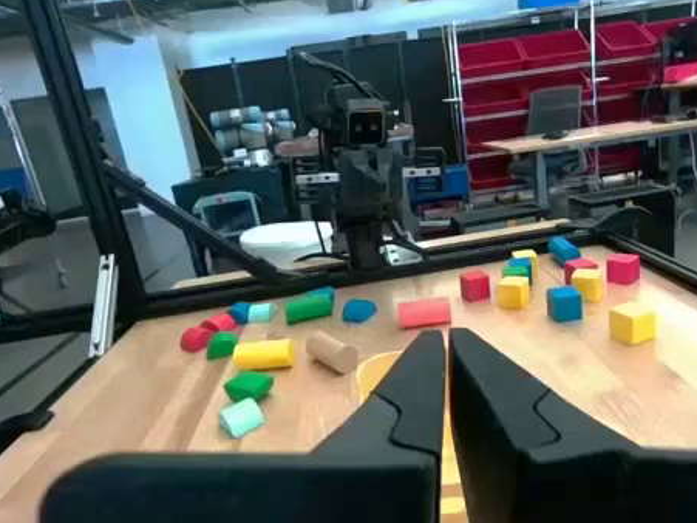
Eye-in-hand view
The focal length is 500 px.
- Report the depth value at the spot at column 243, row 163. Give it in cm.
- 266.9 centimeters
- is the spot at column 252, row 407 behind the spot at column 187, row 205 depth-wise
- no
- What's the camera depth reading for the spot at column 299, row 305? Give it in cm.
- 65.7 centimeters
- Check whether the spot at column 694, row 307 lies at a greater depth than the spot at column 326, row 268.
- no
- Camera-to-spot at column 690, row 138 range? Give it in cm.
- 332.6 centimeters
